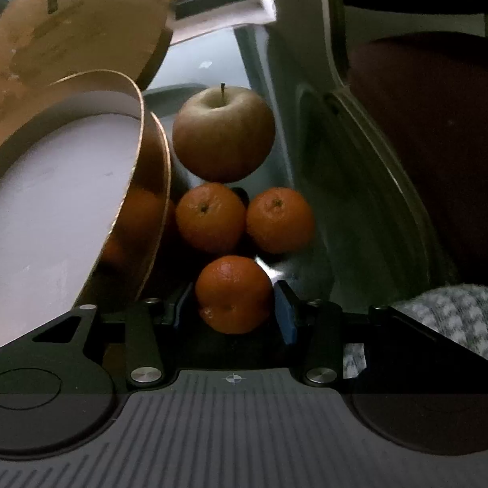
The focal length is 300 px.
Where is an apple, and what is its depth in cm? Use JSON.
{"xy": [225, 126], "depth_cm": 18.5}
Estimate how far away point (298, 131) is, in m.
0.275
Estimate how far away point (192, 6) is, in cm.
45.8
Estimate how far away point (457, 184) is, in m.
0.189
